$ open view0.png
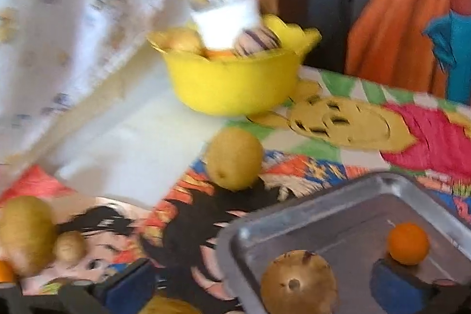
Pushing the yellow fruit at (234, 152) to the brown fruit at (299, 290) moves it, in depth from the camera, closer
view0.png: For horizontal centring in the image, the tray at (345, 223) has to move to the left.
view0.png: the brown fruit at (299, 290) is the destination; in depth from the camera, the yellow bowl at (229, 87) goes closer
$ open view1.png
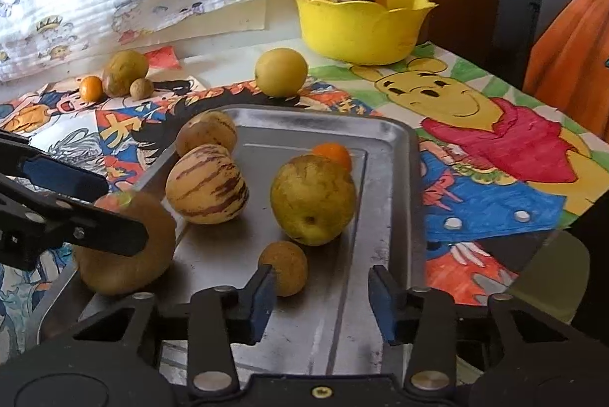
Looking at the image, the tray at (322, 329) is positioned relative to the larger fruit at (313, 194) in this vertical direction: down.
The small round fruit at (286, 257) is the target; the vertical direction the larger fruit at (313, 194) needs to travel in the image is down.
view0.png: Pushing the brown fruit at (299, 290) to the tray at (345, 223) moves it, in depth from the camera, farther
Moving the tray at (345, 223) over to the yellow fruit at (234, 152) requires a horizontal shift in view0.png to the left.
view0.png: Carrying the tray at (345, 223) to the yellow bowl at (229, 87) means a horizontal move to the left in the frame.
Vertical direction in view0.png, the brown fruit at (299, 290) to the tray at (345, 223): up.
